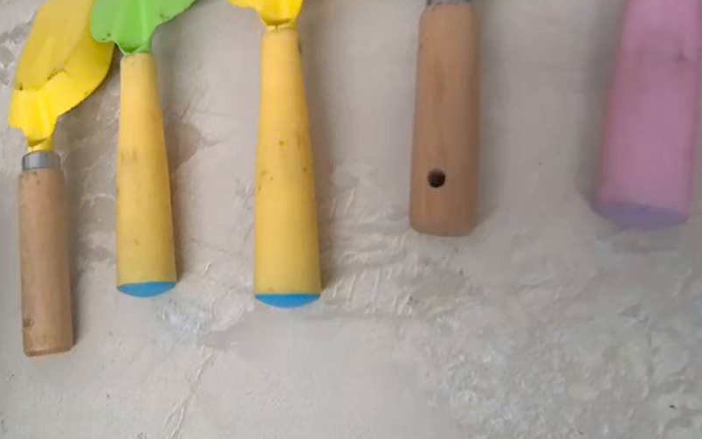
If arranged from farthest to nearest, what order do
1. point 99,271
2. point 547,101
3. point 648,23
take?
1. point 99,271
2. point 547,101
3. point 648,23

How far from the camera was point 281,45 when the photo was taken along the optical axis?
23.4 cm

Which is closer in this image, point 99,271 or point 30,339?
point 30,339

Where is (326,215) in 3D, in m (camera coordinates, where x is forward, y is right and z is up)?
(0.244, -0.012, 0.002)

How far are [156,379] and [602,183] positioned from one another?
18.0 centimetres

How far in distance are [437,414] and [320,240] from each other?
0.234 ft

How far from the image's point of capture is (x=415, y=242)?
9.19 inches

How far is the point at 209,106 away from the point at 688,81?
0.593ft

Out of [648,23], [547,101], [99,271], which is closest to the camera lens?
[648,23]

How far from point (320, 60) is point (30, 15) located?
0.196 m

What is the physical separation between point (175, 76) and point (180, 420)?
150 mm

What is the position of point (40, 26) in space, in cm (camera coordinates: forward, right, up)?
(29.5, -17.4, 10.1)

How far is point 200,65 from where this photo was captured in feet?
0.911

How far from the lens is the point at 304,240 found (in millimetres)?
222

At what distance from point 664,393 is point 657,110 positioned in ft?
0.260

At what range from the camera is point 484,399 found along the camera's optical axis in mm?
216

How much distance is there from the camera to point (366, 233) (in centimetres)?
23.9

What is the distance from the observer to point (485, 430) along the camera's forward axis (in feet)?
0.703

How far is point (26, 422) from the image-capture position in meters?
0.255

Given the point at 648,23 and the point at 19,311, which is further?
the point at 19,311

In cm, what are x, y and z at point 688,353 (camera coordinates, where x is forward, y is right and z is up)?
(20.7, 9.7, -3.6)

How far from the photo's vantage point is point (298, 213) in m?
0.222
